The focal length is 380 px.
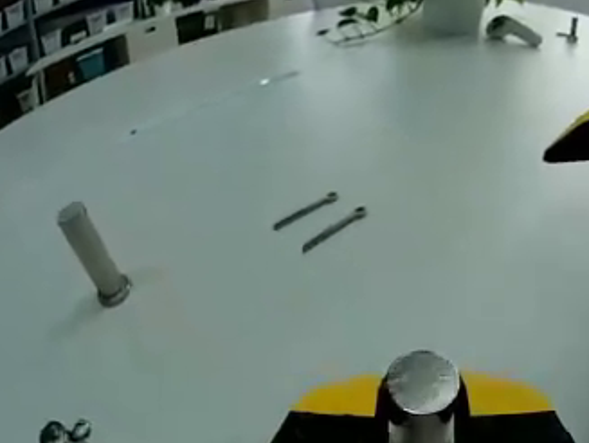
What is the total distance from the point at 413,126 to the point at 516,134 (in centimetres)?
10.2

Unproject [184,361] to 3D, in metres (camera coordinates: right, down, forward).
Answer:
(-0.061, 0.070, 0.184)

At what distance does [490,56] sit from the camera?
54.5 cm

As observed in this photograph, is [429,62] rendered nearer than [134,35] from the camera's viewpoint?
Yes

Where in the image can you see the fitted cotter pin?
(54,442)

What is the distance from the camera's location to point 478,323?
0.168 m

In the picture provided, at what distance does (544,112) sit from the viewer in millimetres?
344

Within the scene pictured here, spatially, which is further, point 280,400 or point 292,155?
point 292,155

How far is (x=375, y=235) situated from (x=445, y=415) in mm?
155

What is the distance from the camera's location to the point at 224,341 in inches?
7.51

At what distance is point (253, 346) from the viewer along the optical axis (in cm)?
18.6

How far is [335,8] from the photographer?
120.9cm

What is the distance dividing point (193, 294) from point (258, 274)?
4.2cm

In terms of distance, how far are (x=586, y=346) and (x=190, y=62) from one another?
81.8 cm

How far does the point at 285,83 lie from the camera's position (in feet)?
1.668

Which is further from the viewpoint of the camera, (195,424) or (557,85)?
(557,85)

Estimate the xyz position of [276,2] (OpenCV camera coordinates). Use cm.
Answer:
(-27.0, -181.5, 286.3)

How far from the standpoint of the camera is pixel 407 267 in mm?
208
